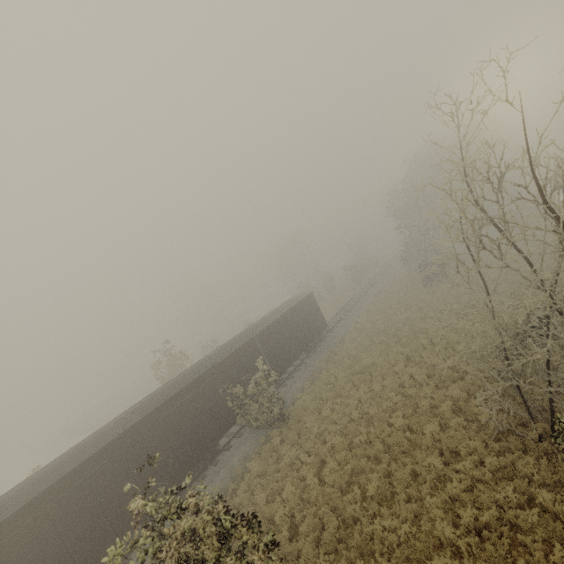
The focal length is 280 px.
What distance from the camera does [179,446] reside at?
13930mm

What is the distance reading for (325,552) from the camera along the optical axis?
908cm

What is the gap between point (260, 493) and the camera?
1270cm

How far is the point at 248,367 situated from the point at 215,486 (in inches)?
256

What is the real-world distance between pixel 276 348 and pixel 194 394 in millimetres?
7303

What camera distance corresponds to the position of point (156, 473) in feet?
42.1

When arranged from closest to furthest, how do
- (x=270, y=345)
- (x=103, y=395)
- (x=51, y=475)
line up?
(x=51, y=475)
(x=270, y=345)
(x=103, y=395)

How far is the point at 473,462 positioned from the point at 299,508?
661 cm

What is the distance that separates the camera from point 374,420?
46.5ft

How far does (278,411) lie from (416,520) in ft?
29.8

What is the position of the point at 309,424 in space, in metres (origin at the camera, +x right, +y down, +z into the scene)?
(1.53, 7.82, 15.49)

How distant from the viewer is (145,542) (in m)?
4.93

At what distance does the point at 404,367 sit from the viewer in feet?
53.8

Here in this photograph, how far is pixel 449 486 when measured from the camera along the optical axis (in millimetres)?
9000

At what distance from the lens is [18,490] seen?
10477 millimetres

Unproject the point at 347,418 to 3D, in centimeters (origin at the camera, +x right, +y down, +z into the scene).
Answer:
(346, 718, 1488)

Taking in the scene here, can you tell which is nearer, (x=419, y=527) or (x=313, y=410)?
(x=419, y=527)

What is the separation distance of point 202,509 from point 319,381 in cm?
1384

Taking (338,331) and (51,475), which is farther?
(338,331)

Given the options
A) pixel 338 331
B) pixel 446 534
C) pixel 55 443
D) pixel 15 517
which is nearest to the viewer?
pixel 446 534

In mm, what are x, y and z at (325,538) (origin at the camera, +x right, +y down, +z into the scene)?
(1402, 8255, 9062)

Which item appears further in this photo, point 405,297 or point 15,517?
point 405,297
